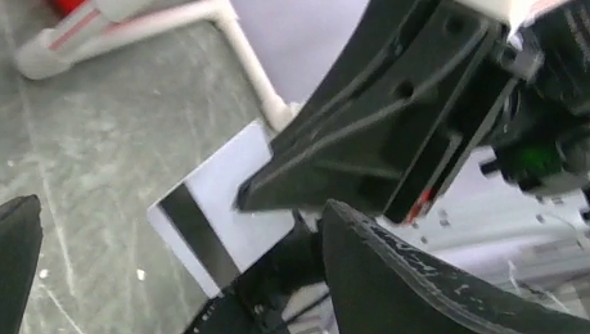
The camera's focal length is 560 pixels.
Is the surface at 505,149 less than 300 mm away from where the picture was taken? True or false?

false

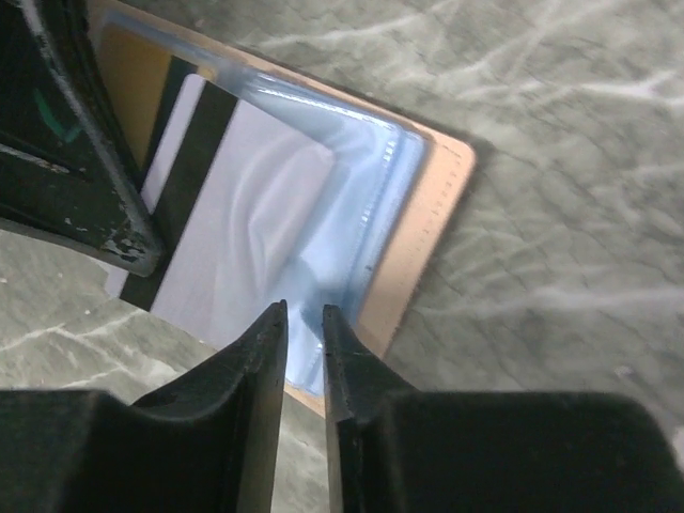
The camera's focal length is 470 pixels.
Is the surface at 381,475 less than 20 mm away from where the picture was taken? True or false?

false

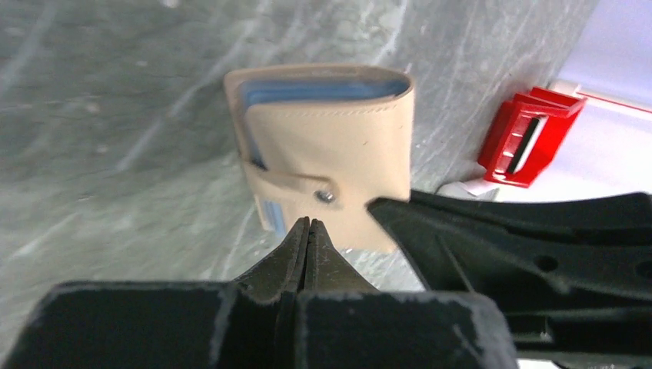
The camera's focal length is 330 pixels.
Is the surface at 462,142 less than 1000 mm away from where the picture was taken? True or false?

true

